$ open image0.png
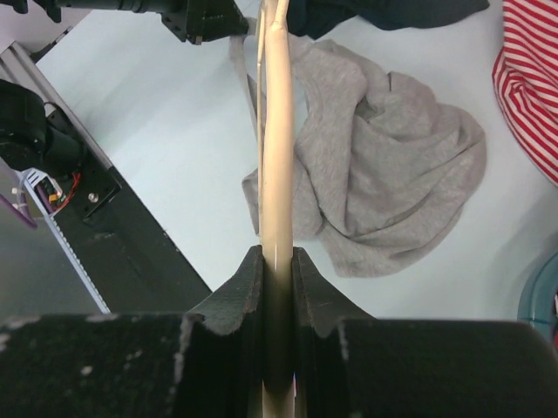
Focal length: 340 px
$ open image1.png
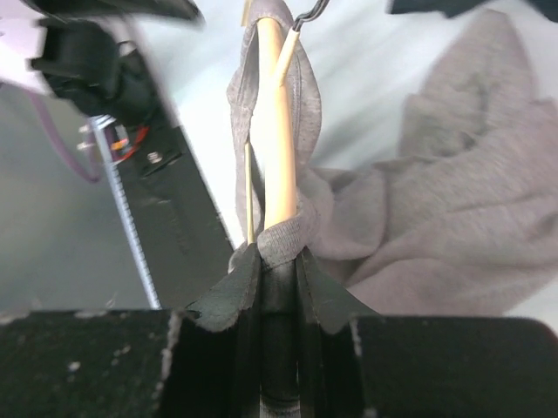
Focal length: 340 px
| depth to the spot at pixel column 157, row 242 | 43 centimetres |
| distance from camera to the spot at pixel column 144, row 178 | 46 centimetres |
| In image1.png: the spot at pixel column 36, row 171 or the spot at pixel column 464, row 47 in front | the spot at pixel column 464, row 47 |
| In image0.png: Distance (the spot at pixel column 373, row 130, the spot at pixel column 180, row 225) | 27 centimetres |
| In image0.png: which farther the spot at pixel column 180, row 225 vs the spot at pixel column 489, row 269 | the spot at pixel column 180, row 225 |
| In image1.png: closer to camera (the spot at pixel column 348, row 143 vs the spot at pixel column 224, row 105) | the spot at pixel column 348, row 143 |
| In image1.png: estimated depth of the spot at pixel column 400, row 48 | 38 centimetres |
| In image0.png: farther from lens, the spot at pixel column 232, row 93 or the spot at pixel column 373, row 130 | the spot at pixel column 232, row 93 |
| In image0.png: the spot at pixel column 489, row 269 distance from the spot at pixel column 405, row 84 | 22 centimetres |
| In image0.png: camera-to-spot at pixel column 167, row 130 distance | 50 centimetres |
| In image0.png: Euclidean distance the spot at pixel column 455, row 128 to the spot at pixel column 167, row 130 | 38 centimetres |
